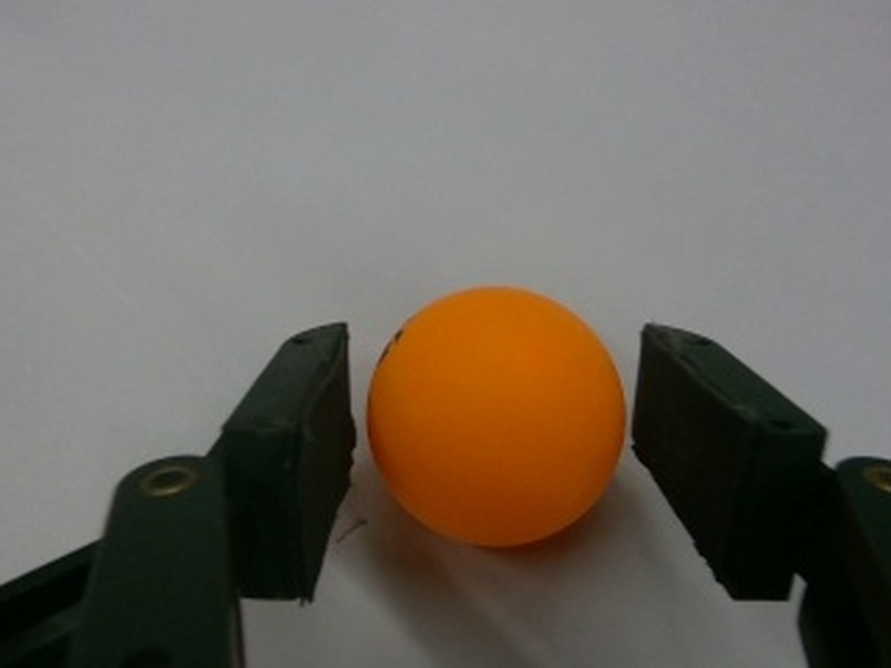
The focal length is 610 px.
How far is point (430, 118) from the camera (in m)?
0.16
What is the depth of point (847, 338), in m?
0.13
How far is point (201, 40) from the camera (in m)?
0.17
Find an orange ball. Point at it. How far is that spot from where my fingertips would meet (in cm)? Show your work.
Where the fingertips would meet: at (492, 368), depth ≈ 11.2 cm
Orange ball: at (497, 416), depth ≈ 7.6 cm
Forward = object depth − fingertip depth = 7.6 − 11.2 = -3.6 cm
Right of the fingertips ≈ -0.2 cm
Down from the fingertips ≈ 0.4 cm
Distance = √(forward² + right² + down²) = √((-3.6)² + (-0.2)² + 0.4²) = 3.6 cm
